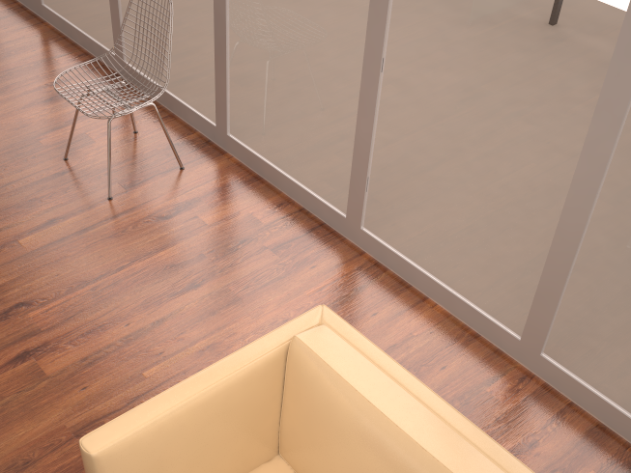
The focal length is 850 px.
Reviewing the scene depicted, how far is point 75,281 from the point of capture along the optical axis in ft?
12.4

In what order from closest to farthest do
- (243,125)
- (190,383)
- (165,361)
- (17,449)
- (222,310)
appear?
(190,383)
(17,449)
(165,361)
(222,310)
(243,125)

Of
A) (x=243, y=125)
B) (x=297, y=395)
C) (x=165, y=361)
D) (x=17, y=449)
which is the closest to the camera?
(x=297, y=395)

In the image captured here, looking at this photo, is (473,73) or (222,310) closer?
(473,73)

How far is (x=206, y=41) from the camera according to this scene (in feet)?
14.4

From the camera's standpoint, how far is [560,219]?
10.2ft

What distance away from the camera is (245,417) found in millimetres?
2442

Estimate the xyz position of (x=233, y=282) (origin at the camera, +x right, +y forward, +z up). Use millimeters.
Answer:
(-371, 3830, -207)

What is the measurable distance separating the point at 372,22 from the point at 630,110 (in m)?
1.11

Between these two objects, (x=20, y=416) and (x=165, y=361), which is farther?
(x=165, y=361)

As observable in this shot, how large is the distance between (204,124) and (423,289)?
164cm

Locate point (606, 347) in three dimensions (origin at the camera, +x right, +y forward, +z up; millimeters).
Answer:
(1052, 3166, -408)

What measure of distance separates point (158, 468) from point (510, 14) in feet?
6.09

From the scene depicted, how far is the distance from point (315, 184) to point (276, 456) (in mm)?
1788

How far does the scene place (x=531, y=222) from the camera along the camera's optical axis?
3209mm

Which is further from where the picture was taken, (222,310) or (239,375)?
(222,310)

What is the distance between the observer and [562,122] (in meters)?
2.95

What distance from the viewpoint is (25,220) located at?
409 centimetres

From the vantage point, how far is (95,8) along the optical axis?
516 cm

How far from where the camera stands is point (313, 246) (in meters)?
4.07

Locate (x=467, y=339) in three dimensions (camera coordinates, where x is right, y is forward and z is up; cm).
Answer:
(64, 364, -44)

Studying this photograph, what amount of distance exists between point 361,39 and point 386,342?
1.24m

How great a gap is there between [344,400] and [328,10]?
6.24 ft
